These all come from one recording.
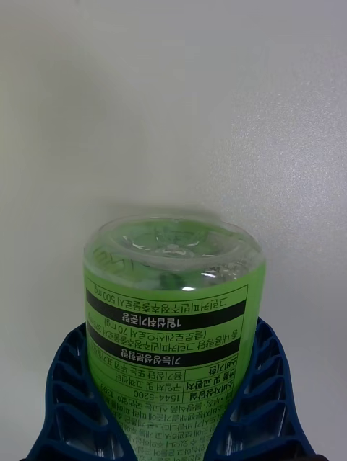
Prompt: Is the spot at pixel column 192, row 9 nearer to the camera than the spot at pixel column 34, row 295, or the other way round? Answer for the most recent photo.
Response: spot at pixel column 192, row 9

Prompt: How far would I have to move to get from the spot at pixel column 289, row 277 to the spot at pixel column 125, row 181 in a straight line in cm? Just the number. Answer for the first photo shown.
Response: 9.2

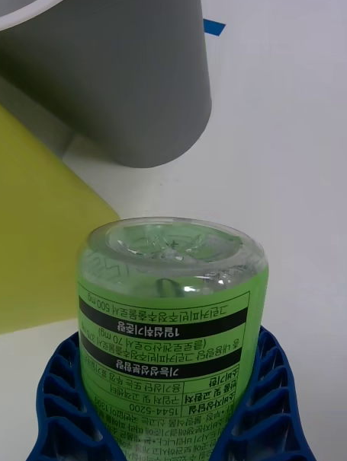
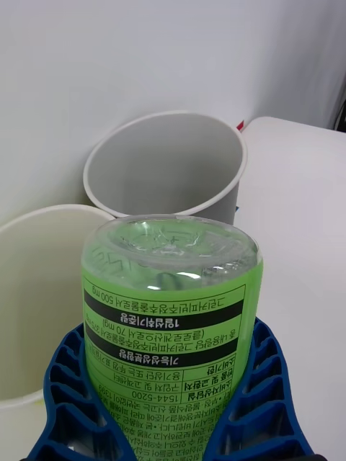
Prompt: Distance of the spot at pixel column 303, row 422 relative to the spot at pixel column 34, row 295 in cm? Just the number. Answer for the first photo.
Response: 16.5

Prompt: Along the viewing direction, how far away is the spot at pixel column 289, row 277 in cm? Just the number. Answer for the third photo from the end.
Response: 13.7

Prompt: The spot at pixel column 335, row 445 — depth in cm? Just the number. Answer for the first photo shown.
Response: 15.7

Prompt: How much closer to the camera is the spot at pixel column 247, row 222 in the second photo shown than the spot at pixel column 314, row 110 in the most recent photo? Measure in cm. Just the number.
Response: 81.4

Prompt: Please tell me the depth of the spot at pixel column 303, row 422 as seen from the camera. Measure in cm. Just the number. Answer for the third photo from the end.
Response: 15.5

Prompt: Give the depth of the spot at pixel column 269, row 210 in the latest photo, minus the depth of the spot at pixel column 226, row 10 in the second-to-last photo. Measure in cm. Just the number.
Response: 16.9

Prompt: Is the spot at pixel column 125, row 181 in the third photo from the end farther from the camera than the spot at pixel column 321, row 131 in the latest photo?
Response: No.

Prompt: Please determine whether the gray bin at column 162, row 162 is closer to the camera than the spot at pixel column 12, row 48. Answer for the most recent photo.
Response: No.

